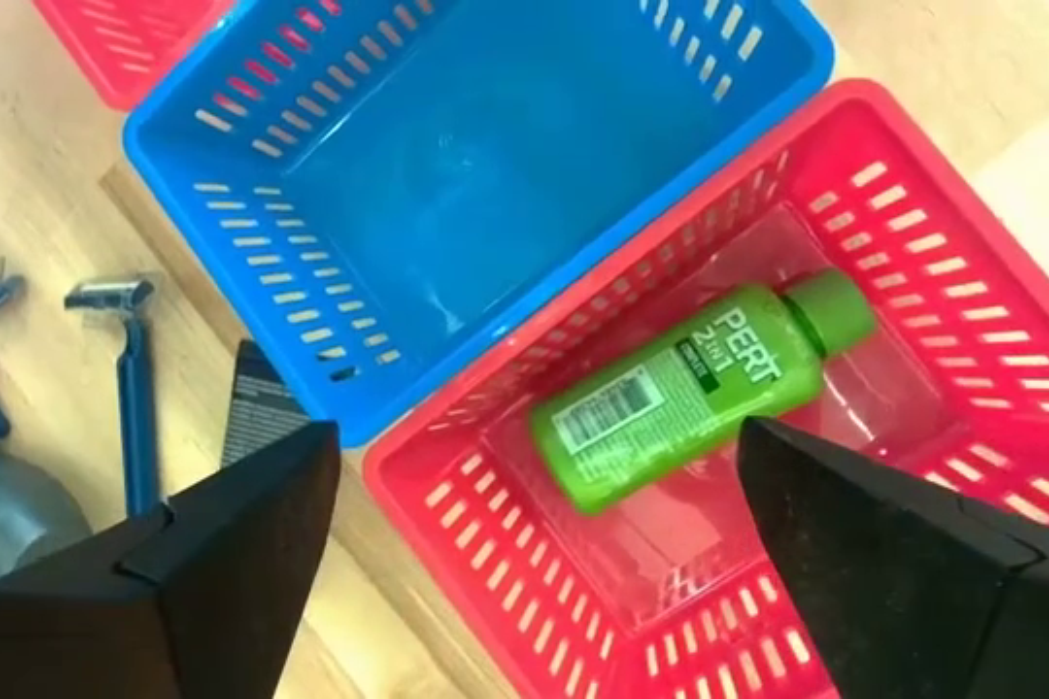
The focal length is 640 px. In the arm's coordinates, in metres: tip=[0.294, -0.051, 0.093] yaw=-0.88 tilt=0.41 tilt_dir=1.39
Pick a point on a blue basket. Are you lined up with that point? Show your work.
Blue basket: at (461, 177)
Spot straight below the gripper: (603, 400)
Gap right in the image ≈ -0.049 m
Gap up in the image ≈ 0.071 m
Image right, in the arm's axes = (cos(yaw), sin(yaw)) = (cos(-0.88), sin(-0.88)) = (0.637, -0.771)
Image up, in the arm's axes = (-sin(yaw), cos(yaw)) = (0.771, 0.637)
Move = gap right × image right + gap up × image up = -0.049 × (0.637, -0.771) + 0.071 × (0.771, 0.637) = (0.024, 0.083) m
Goal = tip + move = (0.294, -0.051) + (0.024, 0.083) = (0.318, 0.032) m
Length of the move = √(0.024² + 0.083²) = 0.086 m
Lined up (within 0.02 m)? 0.086 ≥ 0.02, so no
